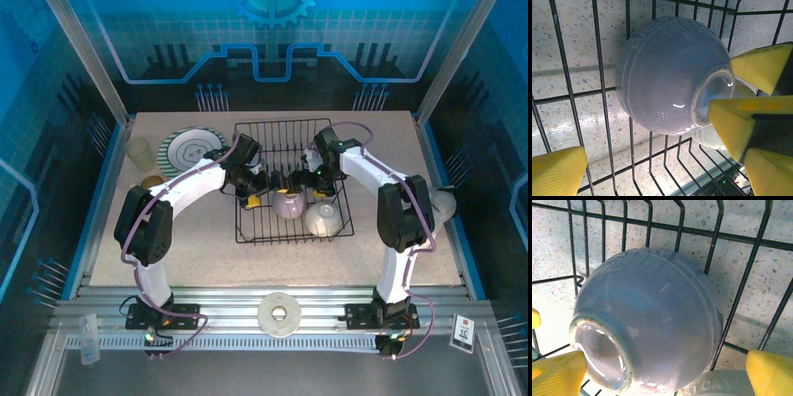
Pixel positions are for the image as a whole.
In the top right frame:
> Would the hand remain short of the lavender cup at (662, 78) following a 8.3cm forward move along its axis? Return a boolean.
false
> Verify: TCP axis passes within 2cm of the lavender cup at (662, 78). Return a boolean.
false
